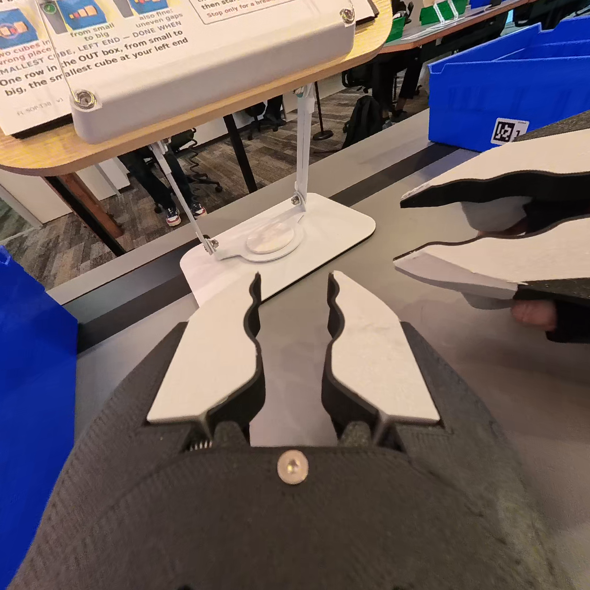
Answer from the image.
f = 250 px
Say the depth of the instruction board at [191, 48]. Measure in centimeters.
17.1
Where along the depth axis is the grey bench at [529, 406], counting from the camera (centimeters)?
14.6
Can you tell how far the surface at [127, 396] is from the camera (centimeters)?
6.6
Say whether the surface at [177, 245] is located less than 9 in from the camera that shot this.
nope
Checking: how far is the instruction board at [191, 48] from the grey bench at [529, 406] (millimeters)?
317
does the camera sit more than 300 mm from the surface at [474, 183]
nope
